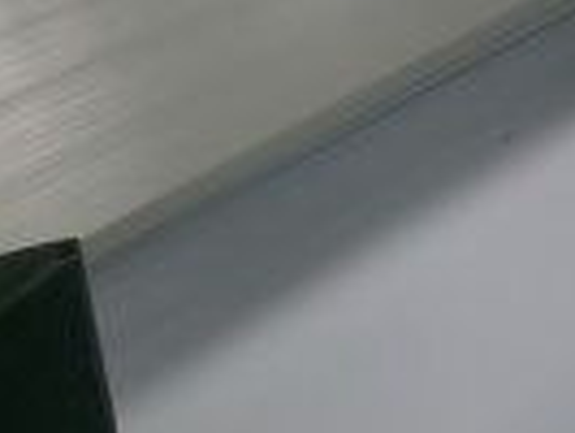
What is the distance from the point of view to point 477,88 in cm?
31.0

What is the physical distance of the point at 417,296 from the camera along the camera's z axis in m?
0.25

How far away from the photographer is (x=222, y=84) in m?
0.30

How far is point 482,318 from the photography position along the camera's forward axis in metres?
0.24

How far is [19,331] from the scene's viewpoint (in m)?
0.09

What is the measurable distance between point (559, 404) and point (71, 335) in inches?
6.20

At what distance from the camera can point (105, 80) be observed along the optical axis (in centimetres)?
30.7

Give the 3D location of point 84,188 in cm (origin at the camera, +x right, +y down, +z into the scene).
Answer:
(-5.3, -0.7, 27.3)

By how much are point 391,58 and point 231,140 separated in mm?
60

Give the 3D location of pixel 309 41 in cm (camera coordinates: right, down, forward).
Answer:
(0.9, -5.5, 31.2)

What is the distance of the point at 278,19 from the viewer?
323mm

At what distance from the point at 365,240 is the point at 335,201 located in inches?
0.73

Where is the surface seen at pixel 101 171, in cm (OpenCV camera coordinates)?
(-4.9, -1.2, 27.7)

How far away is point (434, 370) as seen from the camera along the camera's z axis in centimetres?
23.1

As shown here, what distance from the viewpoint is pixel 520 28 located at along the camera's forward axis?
32.2cm

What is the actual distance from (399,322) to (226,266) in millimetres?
51
